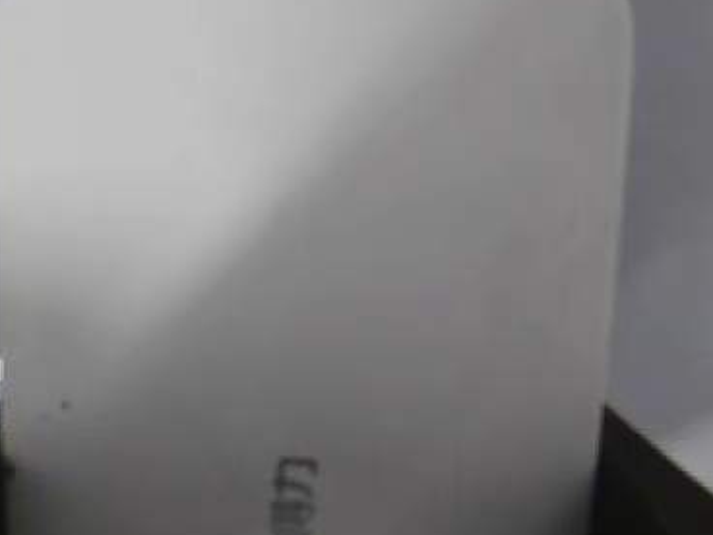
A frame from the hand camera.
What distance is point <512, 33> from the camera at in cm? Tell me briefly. The range from the camera to point <512, 33> is 8.8 cm.
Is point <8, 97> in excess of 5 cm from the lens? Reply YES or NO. YES.
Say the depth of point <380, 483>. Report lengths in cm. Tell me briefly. The range from the camera to point <380, 483> is 9.4 cm.
